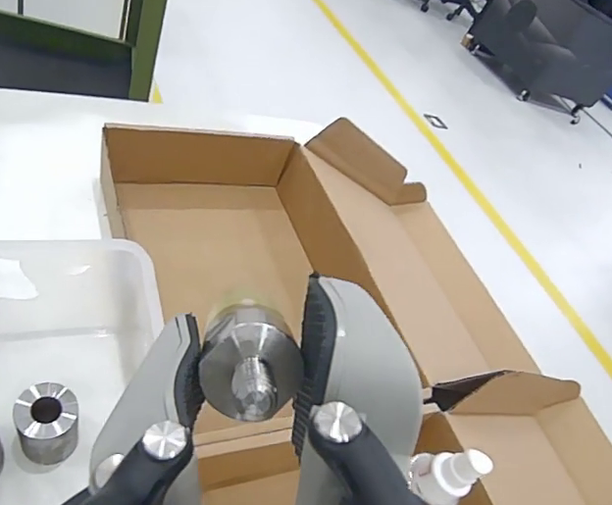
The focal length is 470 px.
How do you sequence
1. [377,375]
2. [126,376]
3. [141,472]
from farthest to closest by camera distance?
[126,376], [377,375], [141,472]

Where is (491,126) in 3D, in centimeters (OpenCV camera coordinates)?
(109.2, -74.0, 296.3)

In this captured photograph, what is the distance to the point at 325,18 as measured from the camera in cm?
307.7

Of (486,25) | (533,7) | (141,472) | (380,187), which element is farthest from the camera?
(486,25)

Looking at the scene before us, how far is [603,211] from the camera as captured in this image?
2.853 m

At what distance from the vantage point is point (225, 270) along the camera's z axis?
1.534ft

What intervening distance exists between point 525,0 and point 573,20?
0.363 meters

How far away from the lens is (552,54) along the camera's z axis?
3.423 meters

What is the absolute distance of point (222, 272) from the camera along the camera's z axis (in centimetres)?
46.5

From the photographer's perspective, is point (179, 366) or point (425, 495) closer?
point (179, 366)

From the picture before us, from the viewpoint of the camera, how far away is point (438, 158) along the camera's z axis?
235.1 centimetres

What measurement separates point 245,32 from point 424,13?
2.308 meters

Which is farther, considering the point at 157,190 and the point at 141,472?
the point at 157,190

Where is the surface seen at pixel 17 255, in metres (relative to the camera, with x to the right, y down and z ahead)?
(-0.188, 0.001, 0.291)

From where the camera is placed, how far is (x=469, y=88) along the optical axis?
3.299 meters

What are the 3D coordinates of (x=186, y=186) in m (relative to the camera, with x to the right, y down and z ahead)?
(-0.135, -0.073, 0.528)

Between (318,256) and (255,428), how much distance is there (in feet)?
0.800

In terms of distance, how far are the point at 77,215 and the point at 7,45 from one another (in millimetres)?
667

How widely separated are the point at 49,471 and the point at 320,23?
309.6 cm

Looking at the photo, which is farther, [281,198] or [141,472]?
[281,198]

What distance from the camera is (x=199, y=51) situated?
7.036ft

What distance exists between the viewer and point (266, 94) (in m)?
2.097

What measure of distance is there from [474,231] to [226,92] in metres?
1.163
